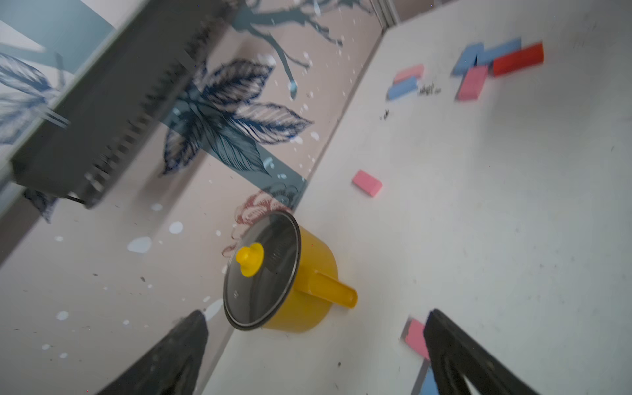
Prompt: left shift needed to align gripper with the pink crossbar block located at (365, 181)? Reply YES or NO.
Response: NO

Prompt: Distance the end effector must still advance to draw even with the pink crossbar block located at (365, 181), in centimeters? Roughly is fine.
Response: 34 centimeters

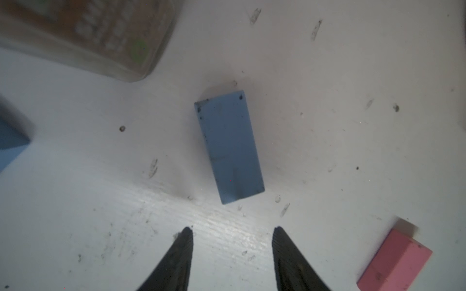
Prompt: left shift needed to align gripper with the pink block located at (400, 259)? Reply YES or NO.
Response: NO

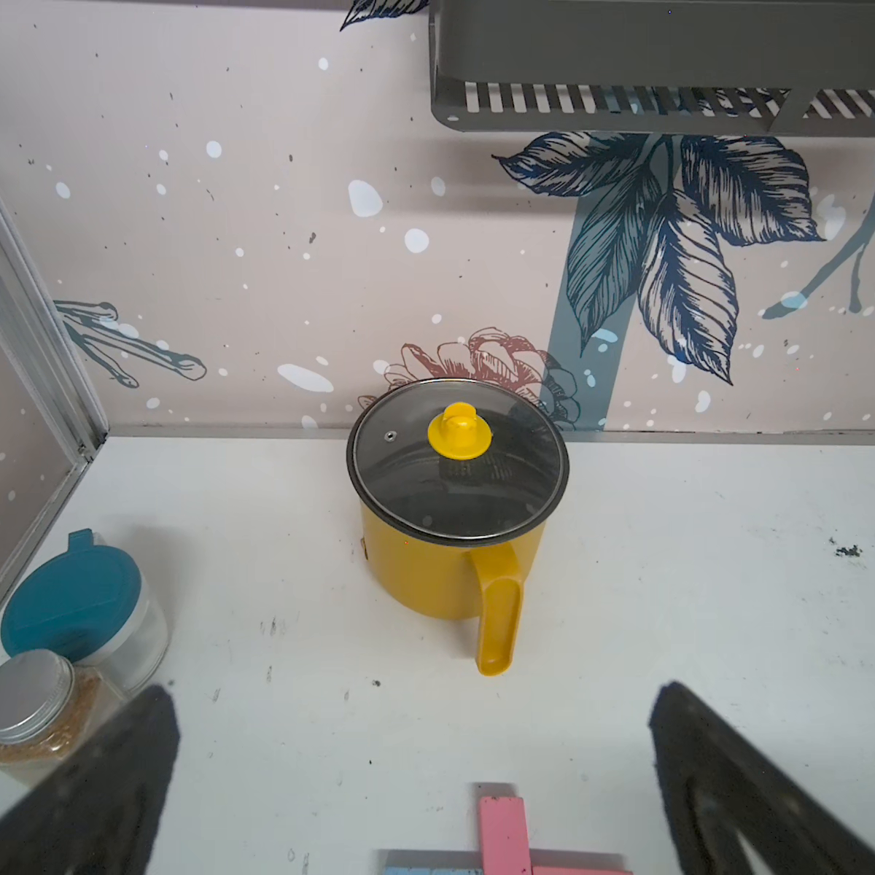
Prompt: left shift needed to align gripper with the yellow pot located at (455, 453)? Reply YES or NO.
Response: NO

